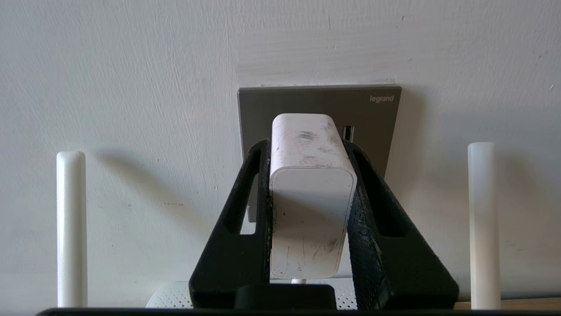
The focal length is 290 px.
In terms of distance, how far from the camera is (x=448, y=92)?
0.176 metres

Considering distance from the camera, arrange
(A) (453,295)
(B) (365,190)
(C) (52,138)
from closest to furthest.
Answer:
(A) (453,295) < (B) (365,190) < (C) (52,138)

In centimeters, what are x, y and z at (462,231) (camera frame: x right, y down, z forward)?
(14.9, 5.7, 23.0)

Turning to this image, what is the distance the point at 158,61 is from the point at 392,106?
0.441ft

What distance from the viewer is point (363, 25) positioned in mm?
157

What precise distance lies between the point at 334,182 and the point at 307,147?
1.7 cm

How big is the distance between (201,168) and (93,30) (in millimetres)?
94

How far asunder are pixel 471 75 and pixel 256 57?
13.1cm

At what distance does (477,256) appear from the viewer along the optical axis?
172 mm

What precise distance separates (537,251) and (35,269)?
1.339 feet

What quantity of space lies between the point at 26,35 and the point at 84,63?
0.088ft

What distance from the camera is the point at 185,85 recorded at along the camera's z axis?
16.4cm

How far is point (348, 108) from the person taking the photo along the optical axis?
0.164m

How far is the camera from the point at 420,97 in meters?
0.176

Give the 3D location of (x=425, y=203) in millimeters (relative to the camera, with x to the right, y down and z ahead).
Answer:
(110, 32, 214)

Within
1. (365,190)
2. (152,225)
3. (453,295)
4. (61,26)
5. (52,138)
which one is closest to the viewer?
(453,295)

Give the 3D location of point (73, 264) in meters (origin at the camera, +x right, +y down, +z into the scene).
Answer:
(-0.120, 0.061, 0.167)

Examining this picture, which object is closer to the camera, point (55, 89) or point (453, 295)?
point (453, 295)

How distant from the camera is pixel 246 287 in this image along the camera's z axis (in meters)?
0.061

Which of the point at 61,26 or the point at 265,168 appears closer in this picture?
the point at 265,168

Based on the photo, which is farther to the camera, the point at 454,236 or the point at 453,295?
the point at 454,236

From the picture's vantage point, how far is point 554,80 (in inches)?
6.94

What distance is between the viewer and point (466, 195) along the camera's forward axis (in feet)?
0.696
